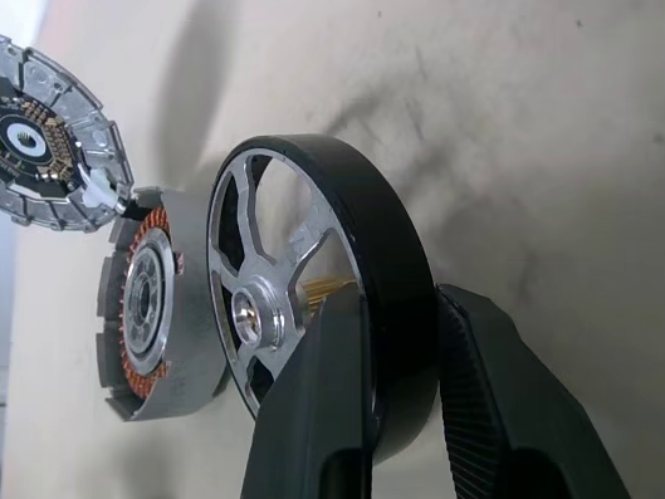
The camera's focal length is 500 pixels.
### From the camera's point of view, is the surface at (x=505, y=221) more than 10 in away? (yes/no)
no

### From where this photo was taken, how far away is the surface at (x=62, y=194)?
about 8.9 in

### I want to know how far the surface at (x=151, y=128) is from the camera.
about 11.4 in

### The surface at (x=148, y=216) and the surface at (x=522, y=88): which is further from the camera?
the surface at (x=148, y=216)

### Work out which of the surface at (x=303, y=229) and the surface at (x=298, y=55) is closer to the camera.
the surface at (x=303, y=229)

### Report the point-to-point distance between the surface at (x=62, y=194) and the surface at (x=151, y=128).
about 3.1 in

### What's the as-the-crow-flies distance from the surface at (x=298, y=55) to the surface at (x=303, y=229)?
about 3.6 in

